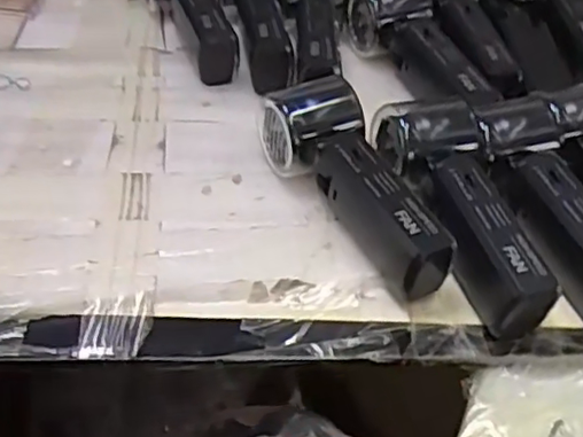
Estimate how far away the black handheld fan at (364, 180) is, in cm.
42.7
